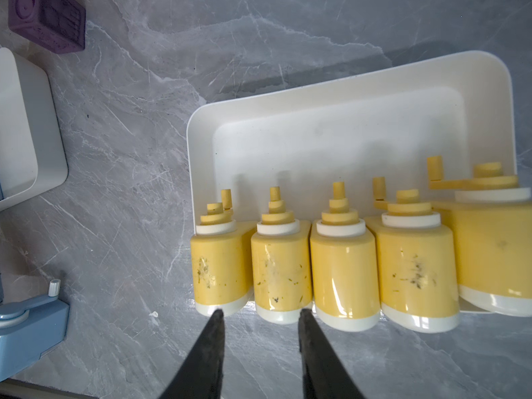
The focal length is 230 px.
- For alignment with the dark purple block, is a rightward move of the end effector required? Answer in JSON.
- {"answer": false}
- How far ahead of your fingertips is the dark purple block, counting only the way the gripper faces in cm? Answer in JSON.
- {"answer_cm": 28}
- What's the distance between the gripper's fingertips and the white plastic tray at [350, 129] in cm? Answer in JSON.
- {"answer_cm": 20}
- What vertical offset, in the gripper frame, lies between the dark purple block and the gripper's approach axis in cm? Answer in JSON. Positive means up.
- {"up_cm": 14}
